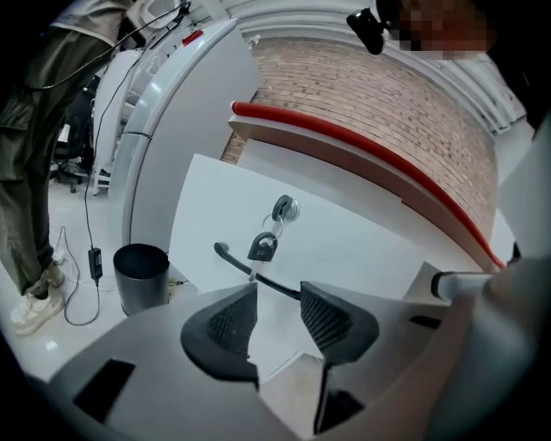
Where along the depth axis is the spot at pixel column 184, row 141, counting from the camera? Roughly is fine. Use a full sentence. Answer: The spot at pixel column 184, row 141 lies at roughly 22 inches from the camera.
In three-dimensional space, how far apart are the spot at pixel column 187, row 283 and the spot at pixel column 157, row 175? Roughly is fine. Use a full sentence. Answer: A string stretched from the spot at pixel column 187, row 283 to the spot at pixel column 157, row 175 would measure 24 inches.
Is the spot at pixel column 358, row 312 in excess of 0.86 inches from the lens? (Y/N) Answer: Y
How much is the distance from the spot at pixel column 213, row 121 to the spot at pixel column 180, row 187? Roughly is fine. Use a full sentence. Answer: The real-world distance between the spot at pixel column 213, row 121 and the spot at pixel column 180, row 187 is approximately 18 inches.
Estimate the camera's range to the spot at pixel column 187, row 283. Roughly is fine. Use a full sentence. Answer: Relative to the camera, the spot at pixel column 187, row 283 sits at a depth of 25 inches.
